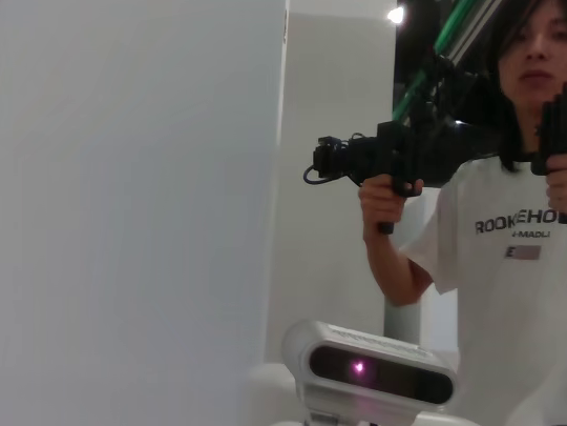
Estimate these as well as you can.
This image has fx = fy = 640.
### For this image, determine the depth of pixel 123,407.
74.8 centimetres

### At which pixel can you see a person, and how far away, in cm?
528,224, 103.5 centimetres

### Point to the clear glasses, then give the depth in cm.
I don't see any clear glasses in this image.

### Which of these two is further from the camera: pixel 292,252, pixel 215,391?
pixel 292,252

